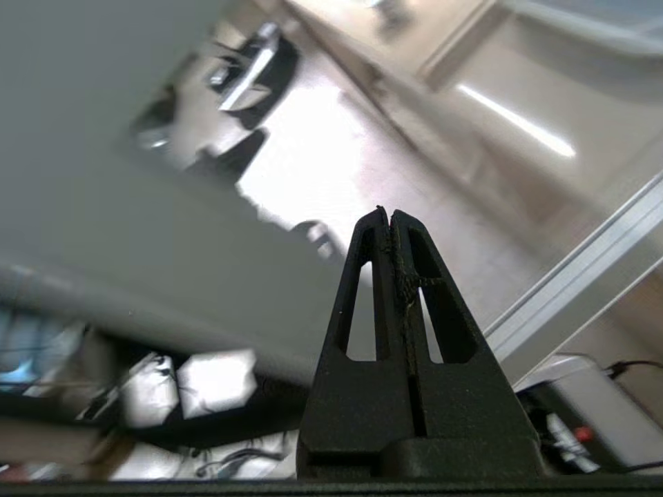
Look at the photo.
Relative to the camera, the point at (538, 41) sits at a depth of 57.4 centimetres.
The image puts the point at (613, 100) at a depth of 47.3 centimetres.
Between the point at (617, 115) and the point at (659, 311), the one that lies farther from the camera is the point at (659, 311).
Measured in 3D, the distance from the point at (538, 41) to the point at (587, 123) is 15.9 centimetres.
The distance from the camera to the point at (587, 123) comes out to 48.5 centimetres.
